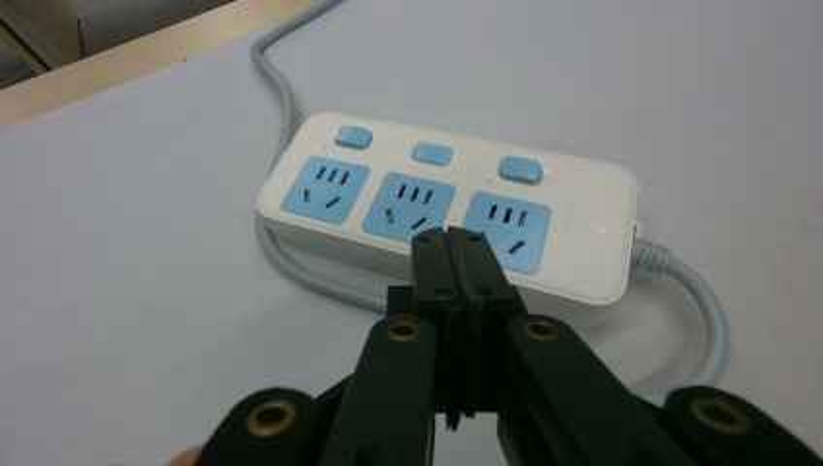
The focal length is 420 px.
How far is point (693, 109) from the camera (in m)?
0.24
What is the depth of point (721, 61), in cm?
25.9
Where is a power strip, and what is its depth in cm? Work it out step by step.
Location: (375, 179)
Edges: (283, 158), (629, 254)
Size in the image = sqrt((629 - 283)**2 + (254 - 158)**2) = 359 px
Physical size ~ 16.5 cm
Depth = focal length * physical size / size in the image = 420 * 16.5 / 359 = 19.3 cm
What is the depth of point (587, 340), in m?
0.18
